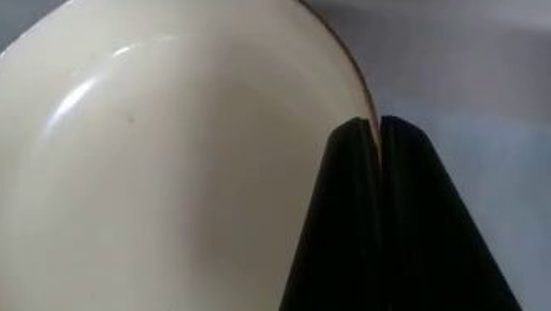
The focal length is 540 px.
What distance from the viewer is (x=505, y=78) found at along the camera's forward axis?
1.837ft

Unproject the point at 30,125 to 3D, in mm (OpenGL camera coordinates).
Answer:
(-80, 10, -191)

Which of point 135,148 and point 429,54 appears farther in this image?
point 429,54

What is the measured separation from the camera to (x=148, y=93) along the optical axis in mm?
185

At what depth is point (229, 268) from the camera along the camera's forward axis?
0.169 meters

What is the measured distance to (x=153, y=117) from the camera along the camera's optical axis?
0.184m

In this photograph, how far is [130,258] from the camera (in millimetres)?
179

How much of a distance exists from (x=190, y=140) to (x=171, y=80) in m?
0.021

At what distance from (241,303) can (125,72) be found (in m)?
0.085

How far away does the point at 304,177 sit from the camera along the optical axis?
0.528 ft

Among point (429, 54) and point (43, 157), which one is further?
point (429, 54)

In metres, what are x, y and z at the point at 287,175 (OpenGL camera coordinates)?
(0.004, -0.006, -0.164)

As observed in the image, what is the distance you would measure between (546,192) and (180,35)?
1.921ft

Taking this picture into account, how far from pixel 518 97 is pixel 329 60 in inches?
18.71

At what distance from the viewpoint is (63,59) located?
7.45 inches

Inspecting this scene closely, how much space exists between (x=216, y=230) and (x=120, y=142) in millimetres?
45

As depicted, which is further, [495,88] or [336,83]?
[495,88]

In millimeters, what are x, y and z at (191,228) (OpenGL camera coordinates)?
(-26, -23, -176)

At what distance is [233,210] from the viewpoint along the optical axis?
172mm

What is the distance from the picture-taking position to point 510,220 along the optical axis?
2.136 ft

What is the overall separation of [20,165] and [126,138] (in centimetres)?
3.6
